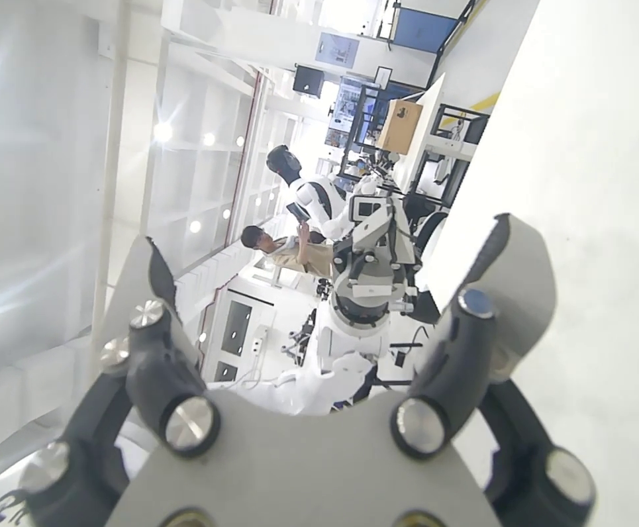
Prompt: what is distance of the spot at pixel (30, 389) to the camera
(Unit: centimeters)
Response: 374.7 cm

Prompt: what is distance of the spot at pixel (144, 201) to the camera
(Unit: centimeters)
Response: 374.0 cm

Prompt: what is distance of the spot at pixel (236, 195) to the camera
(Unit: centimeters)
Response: 594.5 cm

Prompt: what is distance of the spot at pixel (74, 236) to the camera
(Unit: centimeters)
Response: 366.5 cm

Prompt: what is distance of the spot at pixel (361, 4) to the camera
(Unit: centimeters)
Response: 442.5 cm

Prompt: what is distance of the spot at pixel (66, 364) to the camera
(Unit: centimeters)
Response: 410.2 cm

